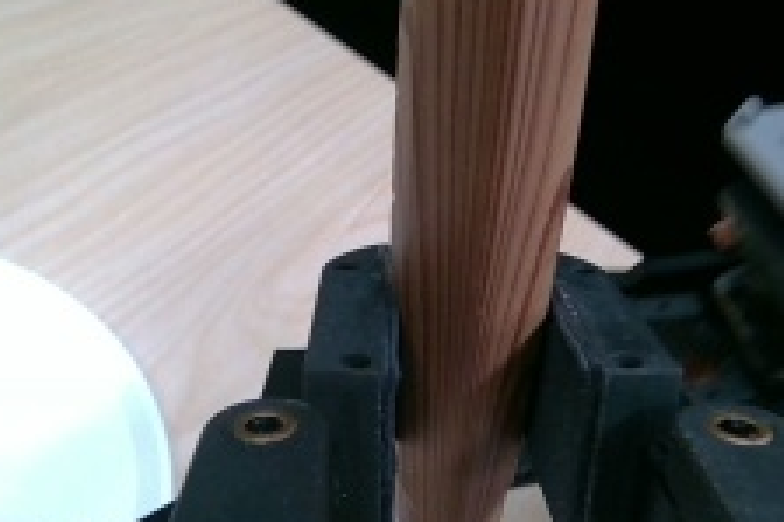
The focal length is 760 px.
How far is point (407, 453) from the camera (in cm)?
10.8
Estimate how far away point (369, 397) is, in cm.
8.1
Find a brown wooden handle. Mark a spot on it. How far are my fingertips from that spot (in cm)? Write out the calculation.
Where the fingertips would meet: pixel (477, 329), depth ≈ 11.2 cm
Brown wooden handle: pixel (491, 194), depth ≈ 8.3 cm
Ahead = object depth − fingertip depth = 8.3 − 11.2 = -2.9 cm
Right of the fingertips ≈ -0.1 cm
Down from the fingertips ≈ -1.5 cm
Total distance = √(ahead² + right² + down²) = √((-2.9)² + (-0.1)² + (-1.5)²) = 3.3 cm
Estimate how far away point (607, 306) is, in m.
0.095
